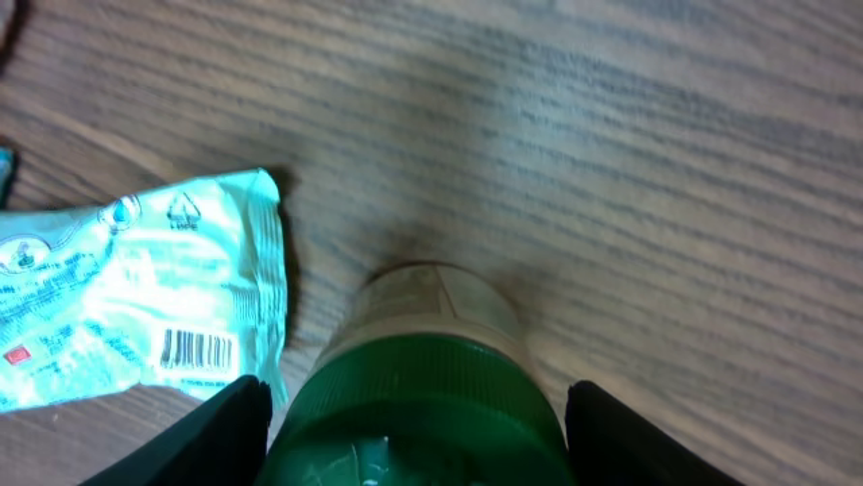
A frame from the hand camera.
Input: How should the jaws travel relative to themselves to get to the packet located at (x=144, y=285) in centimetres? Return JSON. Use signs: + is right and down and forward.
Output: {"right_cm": -8.9, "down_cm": -0.2, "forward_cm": 4.6}
